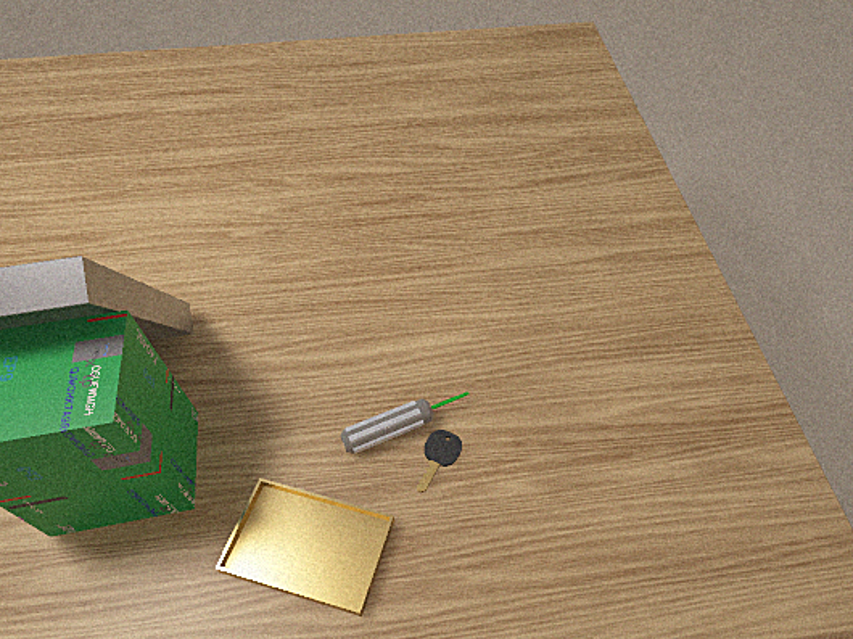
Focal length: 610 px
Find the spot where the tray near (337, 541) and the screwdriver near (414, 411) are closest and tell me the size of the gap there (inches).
1.5
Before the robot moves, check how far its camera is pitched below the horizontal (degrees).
52
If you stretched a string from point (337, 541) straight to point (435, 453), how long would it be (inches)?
3.7
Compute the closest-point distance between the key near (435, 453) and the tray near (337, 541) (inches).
1.0
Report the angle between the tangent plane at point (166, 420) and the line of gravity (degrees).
0
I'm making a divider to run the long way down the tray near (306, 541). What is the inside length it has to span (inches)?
3.9
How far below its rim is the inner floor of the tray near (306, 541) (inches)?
0.3
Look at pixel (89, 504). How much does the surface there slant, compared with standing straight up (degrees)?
0
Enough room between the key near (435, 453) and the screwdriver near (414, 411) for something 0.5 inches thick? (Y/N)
N.
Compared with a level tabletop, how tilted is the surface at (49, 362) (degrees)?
0
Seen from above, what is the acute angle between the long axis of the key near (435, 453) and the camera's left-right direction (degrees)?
62
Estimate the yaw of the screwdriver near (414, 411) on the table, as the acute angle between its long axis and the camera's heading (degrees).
69
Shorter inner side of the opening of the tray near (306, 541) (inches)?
2.5
